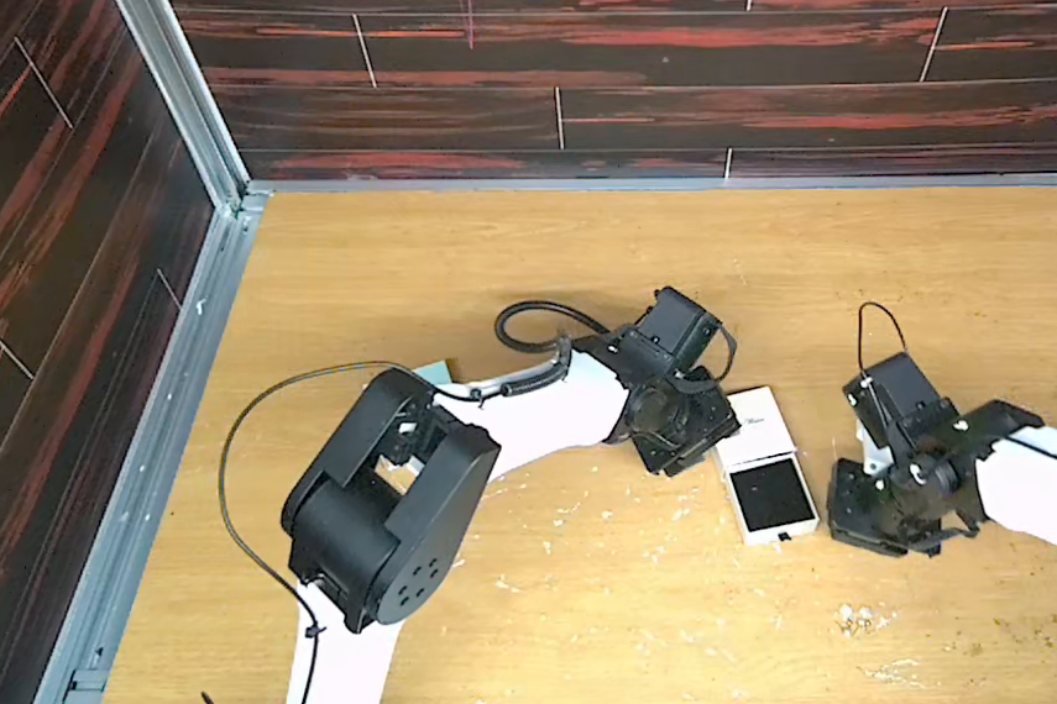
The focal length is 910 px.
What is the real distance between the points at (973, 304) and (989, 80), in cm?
27.6
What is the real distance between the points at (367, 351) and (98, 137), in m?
0.364
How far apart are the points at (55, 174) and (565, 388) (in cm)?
59.0
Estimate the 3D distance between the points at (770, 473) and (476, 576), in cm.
31.5
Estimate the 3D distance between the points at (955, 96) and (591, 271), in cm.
50.5
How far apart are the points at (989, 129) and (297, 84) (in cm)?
88.7
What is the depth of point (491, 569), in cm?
89.9
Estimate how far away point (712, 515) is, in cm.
93.1
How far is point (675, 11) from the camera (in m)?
1.024
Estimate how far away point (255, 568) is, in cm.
53.6
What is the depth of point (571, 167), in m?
1.245
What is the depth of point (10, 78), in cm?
82.3
